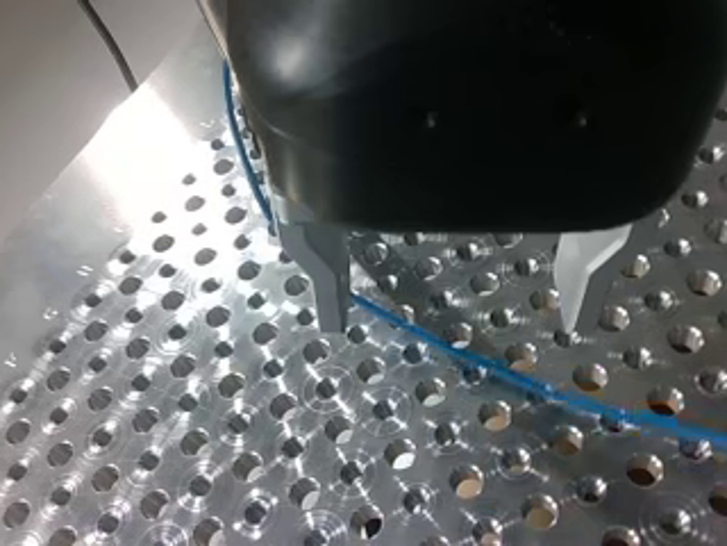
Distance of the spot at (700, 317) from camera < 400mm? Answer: Yes.
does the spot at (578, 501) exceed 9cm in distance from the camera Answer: Yes.
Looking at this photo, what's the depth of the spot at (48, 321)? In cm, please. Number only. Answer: 25.2
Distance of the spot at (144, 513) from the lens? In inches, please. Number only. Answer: 7.8
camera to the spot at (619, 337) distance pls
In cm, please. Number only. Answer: 19.1
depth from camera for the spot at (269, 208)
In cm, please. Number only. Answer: 25.8
